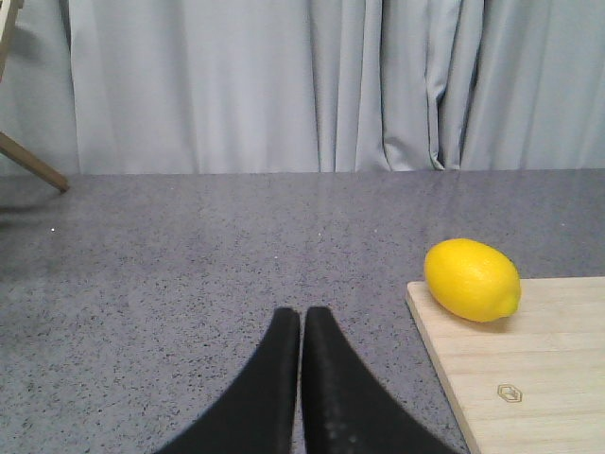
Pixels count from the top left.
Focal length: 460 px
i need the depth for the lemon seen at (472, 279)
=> The lemon seen at (472, 279) is at a depth of 38.9 cm.
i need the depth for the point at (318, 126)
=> The point at (318, 126) is at a depth of 75.7 cm.
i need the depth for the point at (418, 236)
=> The point at (418, 236) is at a depth of 58.7 cm.
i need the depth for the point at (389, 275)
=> The point at (389, 275) is at a depth of 51.1 cm.
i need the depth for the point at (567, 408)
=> The point at (567, 408) is at a depth of 33.5 cm.
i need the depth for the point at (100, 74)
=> The point at (100, 74) is at a depth of 67.3 cm.
